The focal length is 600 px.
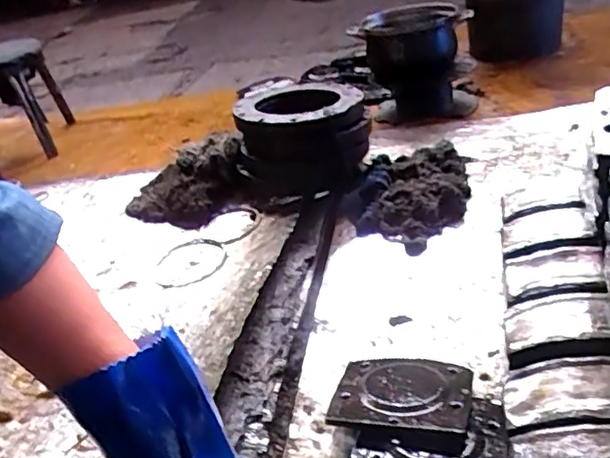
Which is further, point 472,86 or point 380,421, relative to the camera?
point 472,86

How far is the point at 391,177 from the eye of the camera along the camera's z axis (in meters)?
1.22

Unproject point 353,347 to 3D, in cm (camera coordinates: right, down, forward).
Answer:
(6.8, 16.6, 83.7)

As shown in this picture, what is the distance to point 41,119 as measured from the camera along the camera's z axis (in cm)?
208.6

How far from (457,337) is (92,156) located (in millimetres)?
1697

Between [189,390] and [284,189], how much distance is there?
2.784ft

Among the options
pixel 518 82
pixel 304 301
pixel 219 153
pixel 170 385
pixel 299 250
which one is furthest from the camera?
pixel 518 82

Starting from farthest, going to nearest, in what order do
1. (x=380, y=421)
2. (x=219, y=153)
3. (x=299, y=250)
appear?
(x=219, y=153) → (x=299, y=250) → (x=380, y=421)

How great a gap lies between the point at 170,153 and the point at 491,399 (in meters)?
1.44

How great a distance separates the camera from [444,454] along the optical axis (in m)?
0.62

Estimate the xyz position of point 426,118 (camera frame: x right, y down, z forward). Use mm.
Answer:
(386, -351, 1893)

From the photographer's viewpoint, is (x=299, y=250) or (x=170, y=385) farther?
(x=299, y=250)

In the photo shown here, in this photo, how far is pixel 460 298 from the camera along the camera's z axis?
900 mm

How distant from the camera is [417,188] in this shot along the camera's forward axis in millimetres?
1158

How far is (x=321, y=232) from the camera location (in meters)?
1.15

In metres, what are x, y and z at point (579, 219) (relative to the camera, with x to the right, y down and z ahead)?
(0.322, -0.011, 0.698)

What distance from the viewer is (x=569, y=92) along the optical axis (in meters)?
1.98

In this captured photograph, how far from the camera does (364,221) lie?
112.1cm

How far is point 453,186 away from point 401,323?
0.39m

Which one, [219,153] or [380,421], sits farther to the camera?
[219,153]

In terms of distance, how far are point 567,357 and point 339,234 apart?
2.045 feet

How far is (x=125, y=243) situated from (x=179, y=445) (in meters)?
0.92

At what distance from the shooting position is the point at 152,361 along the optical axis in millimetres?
426
